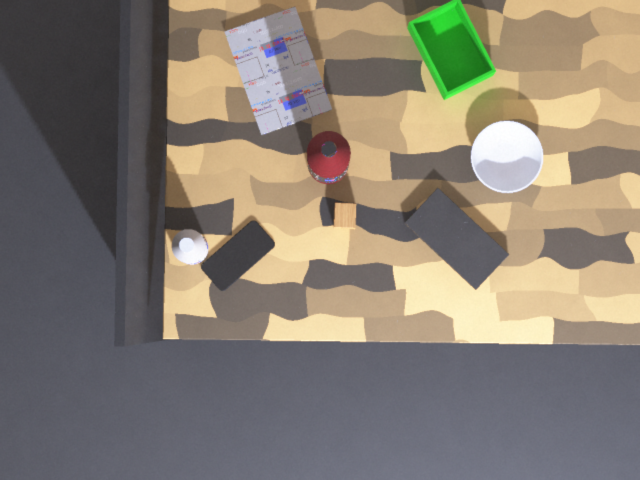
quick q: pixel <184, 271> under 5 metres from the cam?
Yes.
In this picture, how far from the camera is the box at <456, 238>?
About 3.46 metres.
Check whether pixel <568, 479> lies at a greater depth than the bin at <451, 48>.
Yes.
